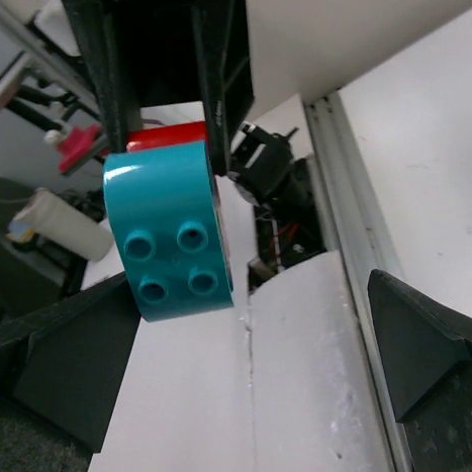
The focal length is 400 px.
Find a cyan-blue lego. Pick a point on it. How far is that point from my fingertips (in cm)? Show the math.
Where the fingertips would meet: at (255, 277), depth: about 14.9 cm
Cyan-blue lego: at (173, 239), depth: about 12.2 cm
Ahead = object depth - fingertip depth = 12.2 - 14.9 = -2.7 cm
Right of the fingertips: about -2.4 cm
Down from the fingertips: about -1.5 cm
Distance = sqrt(ahead^2 + right^2 + down^2) = sqrt((-2.7)^2 + (-2.4)^2 + (-1.5)^2) = 3.9 cm
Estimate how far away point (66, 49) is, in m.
0.469
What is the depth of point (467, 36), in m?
0.601
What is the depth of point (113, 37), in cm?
16.1
